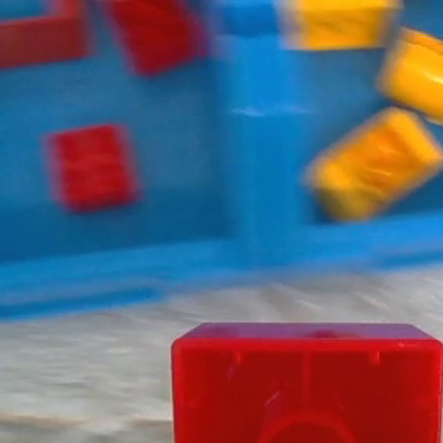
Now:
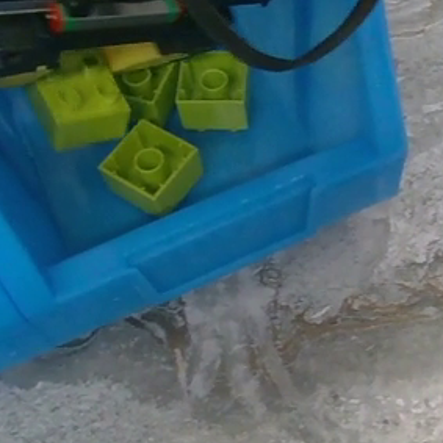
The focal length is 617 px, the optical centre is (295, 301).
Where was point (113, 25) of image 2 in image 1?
moved
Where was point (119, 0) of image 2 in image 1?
moved
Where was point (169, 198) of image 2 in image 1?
out of view
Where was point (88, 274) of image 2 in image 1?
out of view
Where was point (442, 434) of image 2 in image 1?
out of view
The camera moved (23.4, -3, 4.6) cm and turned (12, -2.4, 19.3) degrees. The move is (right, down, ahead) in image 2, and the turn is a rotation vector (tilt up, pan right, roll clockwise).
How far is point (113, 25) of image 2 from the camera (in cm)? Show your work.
In image 1: it moved, so can't triangulate
Depth by eye ≈ 19.4 cm
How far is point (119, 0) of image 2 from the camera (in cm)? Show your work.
In image 1: it moved, so can't triangulate
Depth by eye ≈ 19.0 cm
